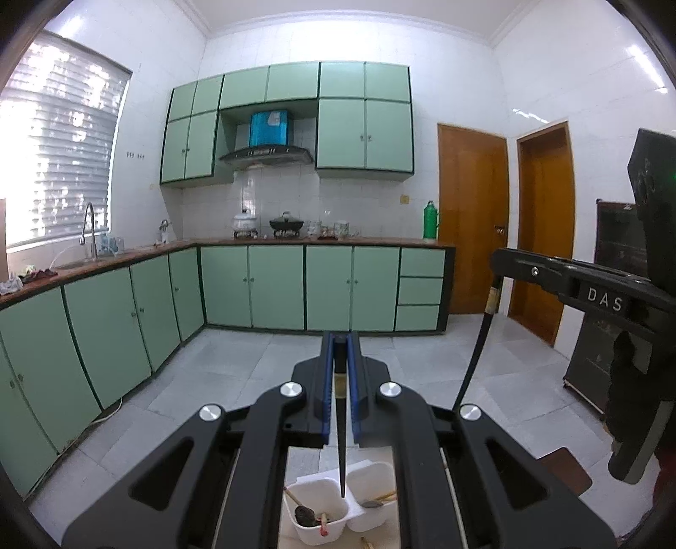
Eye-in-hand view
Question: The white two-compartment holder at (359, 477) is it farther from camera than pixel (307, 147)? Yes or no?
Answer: No.

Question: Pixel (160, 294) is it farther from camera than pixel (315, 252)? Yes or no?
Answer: No.

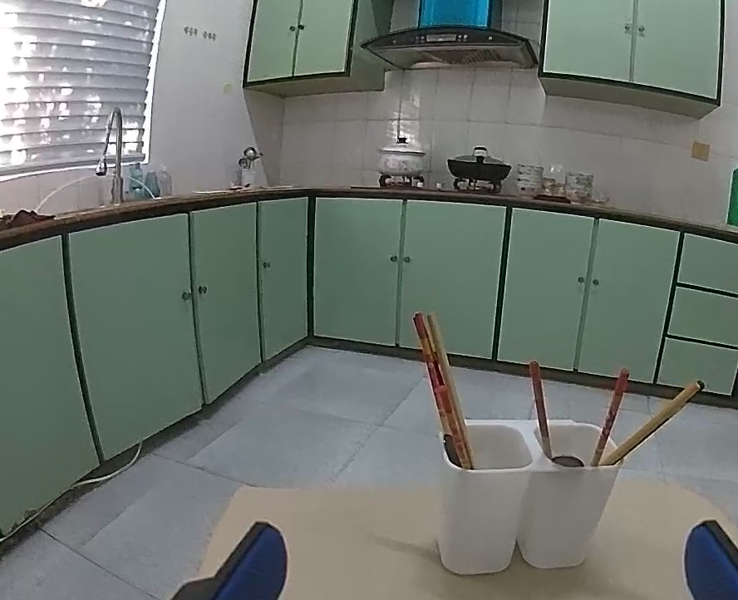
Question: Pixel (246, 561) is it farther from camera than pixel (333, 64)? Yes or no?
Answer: No.

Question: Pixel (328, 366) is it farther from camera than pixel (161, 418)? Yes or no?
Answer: Yes.

